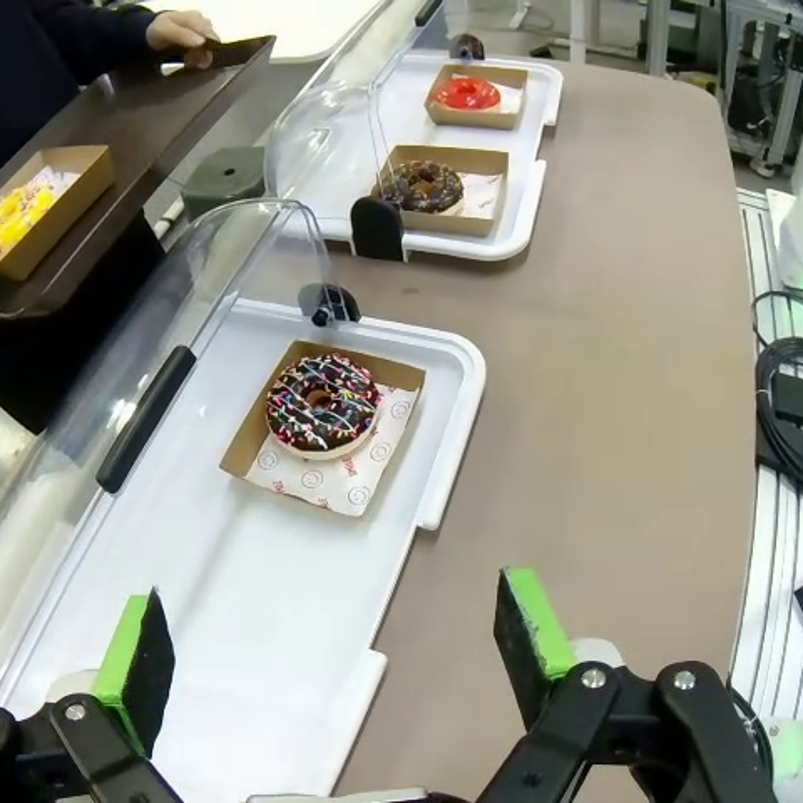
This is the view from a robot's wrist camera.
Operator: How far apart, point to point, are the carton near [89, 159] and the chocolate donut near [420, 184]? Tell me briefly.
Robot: Best guess: 36.3 cm.
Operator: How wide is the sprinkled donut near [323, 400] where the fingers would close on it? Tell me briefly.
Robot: 9.0 cm
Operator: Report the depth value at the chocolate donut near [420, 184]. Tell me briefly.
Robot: Its depth is about 64.3 cm.
